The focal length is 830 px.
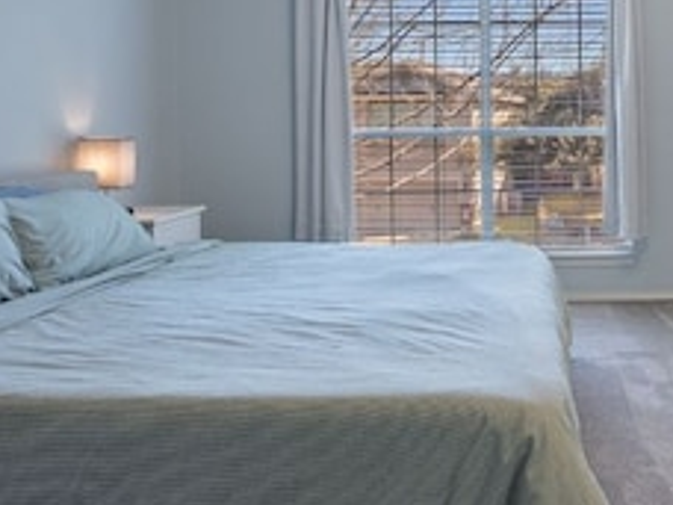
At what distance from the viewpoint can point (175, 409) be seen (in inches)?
74.2

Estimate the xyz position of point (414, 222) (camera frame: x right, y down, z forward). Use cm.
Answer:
(52, -20, 536)

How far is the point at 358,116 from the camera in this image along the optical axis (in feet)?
17.5

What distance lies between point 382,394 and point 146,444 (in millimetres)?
475

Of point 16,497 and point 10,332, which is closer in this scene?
point 16,497

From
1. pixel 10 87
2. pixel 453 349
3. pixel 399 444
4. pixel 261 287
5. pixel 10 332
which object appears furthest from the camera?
pixel 10 87

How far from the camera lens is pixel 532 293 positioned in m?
2.70

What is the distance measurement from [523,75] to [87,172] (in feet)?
8.34

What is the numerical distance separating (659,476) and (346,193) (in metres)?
2.95

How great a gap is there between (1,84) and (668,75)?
352 centimetres

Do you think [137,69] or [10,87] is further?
[137,69]

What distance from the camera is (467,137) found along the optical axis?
17.1ft

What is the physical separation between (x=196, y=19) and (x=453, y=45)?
162 cm

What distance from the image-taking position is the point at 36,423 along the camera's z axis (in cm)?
194

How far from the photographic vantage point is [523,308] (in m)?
2.49

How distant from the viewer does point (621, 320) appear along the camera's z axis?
4519mm

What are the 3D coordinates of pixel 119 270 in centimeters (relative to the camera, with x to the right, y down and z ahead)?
(-76, 4, 340)

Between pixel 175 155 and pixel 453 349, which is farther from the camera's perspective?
pixel 175 155

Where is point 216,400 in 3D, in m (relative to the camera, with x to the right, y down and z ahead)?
(-0.22, 0.29, 1.88)

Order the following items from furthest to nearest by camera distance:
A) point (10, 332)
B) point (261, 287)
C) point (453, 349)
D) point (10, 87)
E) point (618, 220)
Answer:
point (618, 220) > point (10, 87) > point (261, 287) > point (10, 332) > point (453, 349)

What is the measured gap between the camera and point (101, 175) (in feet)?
14.5

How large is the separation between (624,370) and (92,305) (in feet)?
7.29

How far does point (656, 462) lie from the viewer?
108 inches
